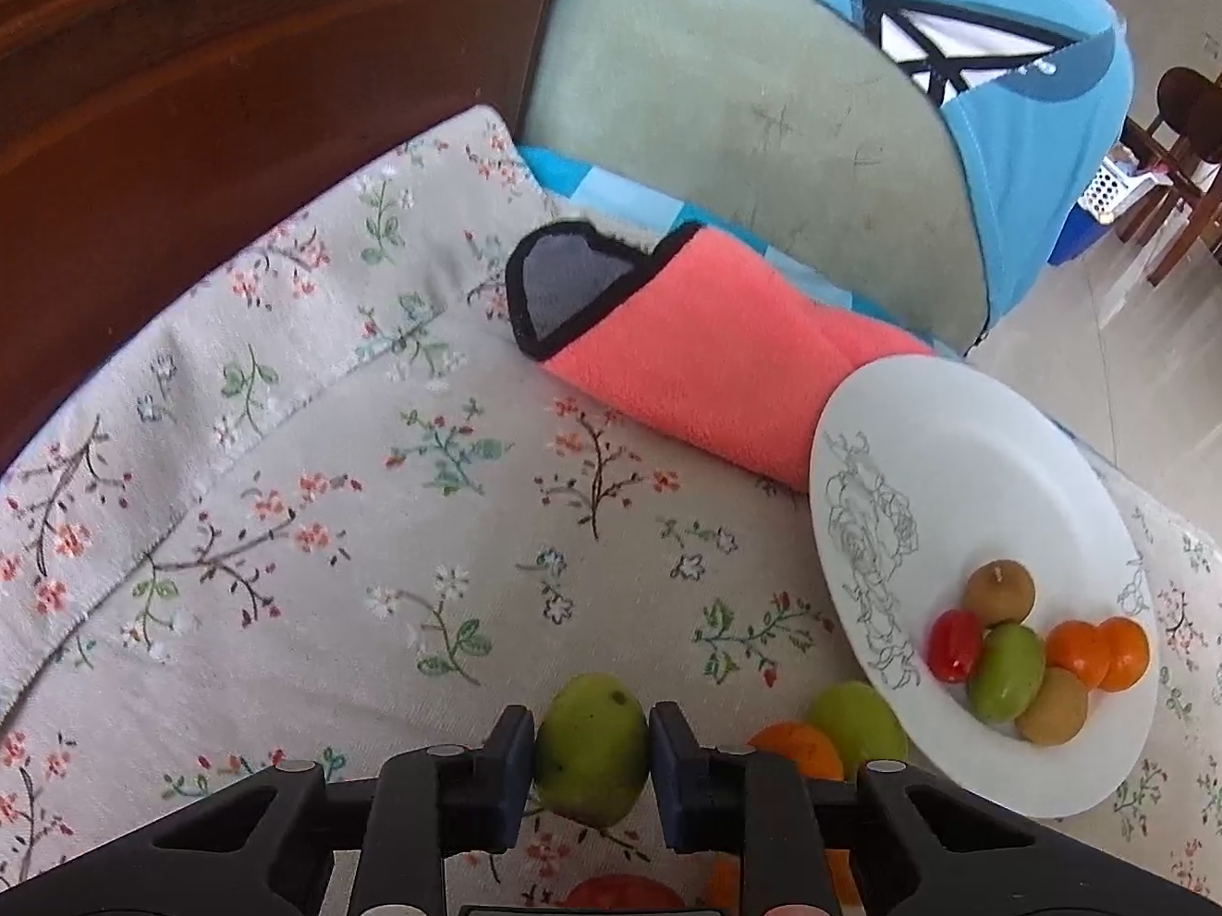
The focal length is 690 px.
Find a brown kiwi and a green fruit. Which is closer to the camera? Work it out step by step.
Brown kiwi: pixel (999, 593), depth ≈ 21.7 cm
Green fruit: pixel (593, 731), depth ≈ 13.4 cm
Depths: 13.4 < 21.7
Closer to the camera: green fruit
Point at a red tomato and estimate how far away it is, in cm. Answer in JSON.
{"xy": [953, 652], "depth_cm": 21.0}
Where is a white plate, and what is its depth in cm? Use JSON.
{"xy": [937, 472], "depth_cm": 26.6}
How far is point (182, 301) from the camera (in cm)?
19.2
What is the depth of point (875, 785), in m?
0.088
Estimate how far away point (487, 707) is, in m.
0.186
